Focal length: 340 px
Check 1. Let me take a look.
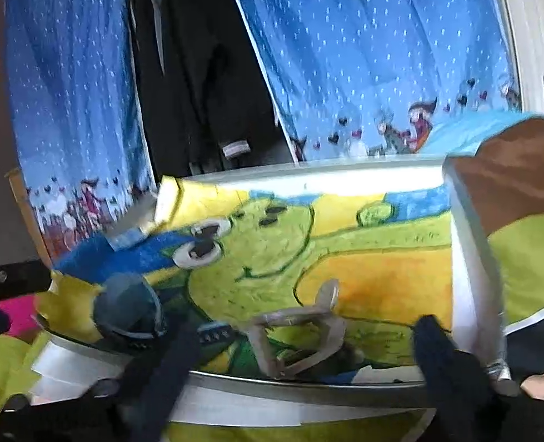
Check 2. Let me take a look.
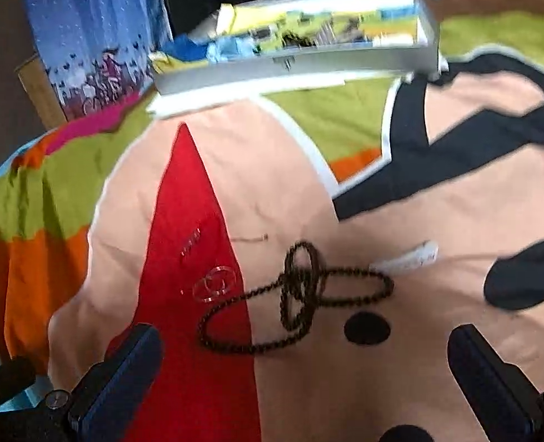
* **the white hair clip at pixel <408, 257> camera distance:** 250 millimeters
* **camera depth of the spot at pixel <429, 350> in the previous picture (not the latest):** 89 millimeters
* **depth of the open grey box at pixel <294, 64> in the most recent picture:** 340 millimeters
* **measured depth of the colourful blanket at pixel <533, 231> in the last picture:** 214 millimeters
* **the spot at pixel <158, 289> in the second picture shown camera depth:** 304 millimeters
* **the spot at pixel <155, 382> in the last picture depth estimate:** 212 millimeters
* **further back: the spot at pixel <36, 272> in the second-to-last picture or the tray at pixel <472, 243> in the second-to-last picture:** the tray at pixel <472, 243> in the second-to-last picture
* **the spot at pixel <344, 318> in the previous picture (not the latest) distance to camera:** 213 millimeters
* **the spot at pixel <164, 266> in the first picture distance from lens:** 324 millimeters
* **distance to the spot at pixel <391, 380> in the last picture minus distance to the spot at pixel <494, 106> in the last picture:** -97 millimeters
